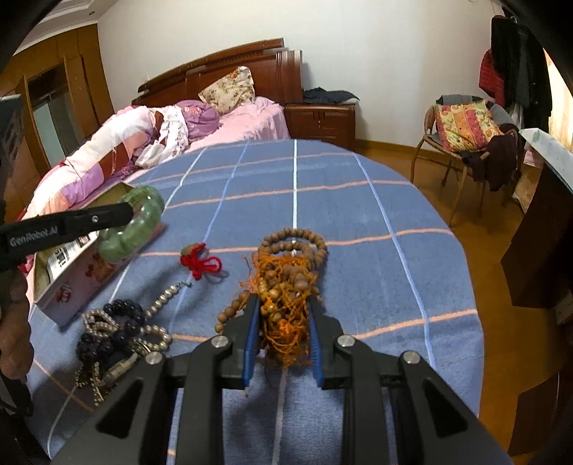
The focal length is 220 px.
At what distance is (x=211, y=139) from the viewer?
1017 mm

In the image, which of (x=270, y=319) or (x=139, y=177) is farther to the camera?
(x=139, y=177)

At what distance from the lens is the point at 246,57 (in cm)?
131.0

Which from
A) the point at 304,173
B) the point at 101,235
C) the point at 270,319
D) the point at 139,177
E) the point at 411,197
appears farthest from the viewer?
the point at 139,177

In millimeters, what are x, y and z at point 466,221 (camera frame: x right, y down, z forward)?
(1115, -135, 956)

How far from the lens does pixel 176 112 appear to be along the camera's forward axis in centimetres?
96.8

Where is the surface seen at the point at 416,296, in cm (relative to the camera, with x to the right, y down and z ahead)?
(9.7, 3.7, 13.1)

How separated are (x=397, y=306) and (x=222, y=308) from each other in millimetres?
127

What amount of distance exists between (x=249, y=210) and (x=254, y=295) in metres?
0.145

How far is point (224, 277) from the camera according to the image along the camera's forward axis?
0.588ft

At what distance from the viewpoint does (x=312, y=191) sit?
249mm

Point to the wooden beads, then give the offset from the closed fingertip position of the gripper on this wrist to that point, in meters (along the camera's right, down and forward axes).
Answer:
(294, 275), offset (0.007, -0.019, -0.009)

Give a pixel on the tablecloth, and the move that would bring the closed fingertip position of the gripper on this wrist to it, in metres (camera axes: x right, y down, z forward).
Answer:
(358, 214), offset (0.078, -0.067, 0.079)

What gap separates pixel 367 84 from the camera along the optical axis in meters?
1.362

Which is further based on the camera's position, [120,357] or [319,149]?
[319,149]

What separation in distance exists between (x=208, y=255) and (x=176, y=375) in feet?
0.482

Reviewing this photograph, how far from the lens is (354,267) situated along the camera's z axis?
0.165 m

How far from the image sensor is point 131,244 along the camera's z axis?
0.118m

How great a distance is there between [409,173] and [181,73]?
2.268 metres
